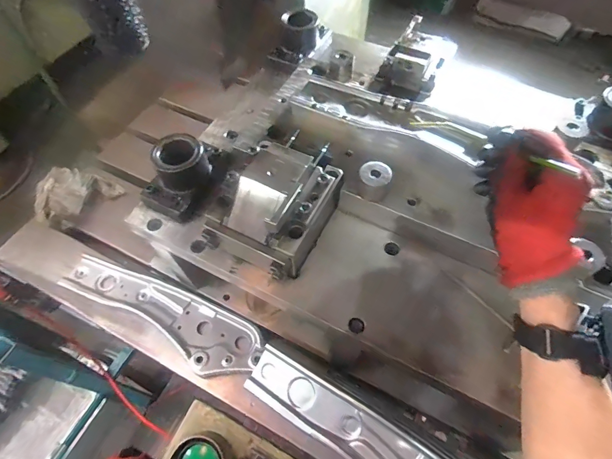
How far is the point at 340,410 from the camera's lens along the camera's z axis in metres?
0.523

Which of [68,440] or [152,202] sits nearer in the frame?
[152,202]

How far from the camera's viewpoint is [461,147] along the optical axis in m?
0.512

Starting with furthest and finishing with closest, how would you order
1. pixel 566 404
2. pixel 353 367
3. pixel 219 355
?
pixel 219 355, pixel 353 367, pixel 566 404

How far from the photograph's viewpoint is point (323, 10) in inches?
38.52

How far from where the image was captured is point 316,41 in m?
0.702

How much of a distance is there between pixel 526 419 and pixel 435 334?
0.501 ft

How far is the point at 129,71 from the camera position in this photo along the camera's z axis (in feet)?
6.863

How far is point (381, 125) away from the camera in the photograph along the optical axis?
0.540m

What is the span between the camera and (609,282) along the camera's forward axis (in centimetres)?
43.5

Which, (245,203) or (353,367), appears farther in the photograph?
(353,367)

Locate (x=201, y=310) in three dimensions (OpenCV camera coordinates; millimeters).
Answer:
(-196, 151, 688)

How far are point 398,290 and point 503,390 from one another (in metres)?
0.161

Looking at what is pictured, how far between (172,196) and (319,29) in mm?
437

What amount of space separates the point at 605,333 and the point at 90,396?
1.177 meters

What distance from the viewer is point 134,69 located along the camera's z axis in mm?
2047

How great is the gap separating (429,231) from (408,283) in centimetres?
7.5

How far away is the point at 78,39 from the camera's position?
7.356 ft

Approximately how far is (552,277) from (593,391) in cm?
8.7

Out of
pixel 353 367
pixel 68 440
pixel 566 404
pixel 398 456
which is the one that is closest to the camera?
pixel 566 404

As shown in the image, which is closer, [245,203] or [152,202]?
[245,203]

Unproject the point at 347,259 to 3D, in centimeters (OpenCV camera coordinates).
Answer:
(6.0, 4.3, 52.8)

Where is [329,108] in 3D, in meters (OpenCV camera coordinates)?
(0.035, -0.183, 0.553)
